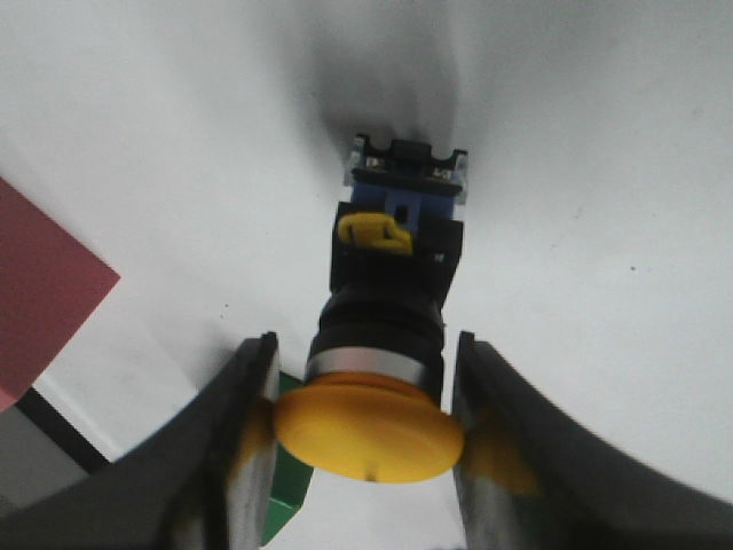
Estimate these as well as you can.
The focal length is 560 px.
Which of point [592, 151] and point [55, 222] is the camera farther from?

Point [55, 222].

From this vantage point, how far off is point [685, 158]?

~13.7 cm.

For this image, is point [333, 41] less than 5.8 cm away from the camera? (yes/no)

No.

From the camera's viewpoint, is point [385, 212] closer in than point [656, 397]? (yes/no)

Yes.

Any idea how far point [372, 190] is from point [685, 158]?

~7.7 cm.

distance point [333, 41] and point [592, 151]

~7.1 cm.

